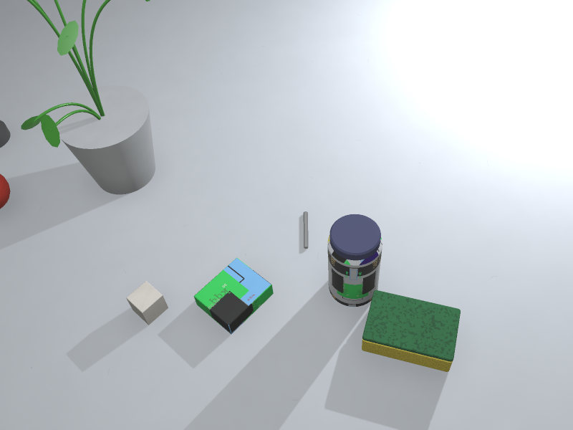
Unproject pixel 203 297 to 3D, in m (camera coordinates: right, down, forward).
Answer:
(-0.113, 0.112, 0.798)

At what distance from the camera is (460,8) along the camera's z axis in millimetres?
1213

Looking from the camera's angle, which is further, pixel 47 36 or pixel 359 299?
pixel 47 36

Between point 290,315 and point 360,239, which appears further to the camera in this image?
point 290,315

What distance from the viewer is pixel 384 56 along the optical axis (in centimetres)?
113.2

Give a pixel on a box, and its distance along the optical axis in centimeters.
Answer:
[233, 295], 79.6 centimeters

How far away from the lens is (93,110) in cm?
89.8

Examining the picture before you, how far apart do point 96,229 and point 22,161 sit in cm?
22.6

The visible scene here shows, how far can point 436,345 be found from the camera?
0.72m

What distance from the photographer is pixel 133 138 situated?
0.86 metres

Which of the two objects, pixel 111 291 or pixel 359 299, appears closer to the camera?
pixel 359 299

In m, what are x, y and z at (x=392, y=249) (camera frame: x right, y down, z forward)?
(0.156, 0.050, 0.856)

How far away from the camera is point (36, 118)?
30.71 inches

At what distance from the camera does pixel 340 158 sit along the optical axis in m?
0.98

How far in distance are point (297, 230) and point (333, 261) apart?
0.16m

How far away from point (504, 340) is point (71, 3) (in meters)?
1.15

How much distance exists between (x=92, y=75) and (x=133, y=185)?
192mm

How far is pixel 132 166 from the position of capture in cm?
90.9
